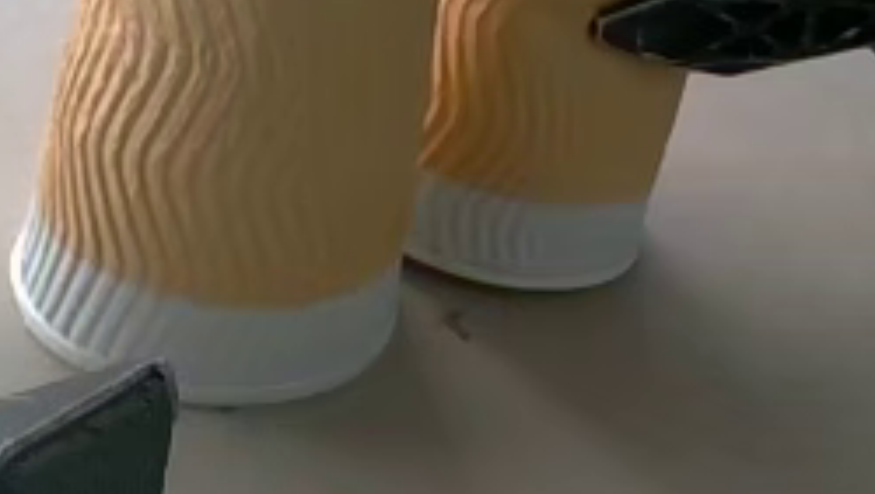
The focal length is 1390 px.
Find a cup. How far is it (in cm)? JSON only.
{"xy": [222, 211], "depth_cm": 21.5}
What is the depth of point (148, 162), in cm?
21.5
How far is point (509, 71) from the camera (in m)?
0.259
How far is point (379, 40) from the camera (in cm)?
21.0
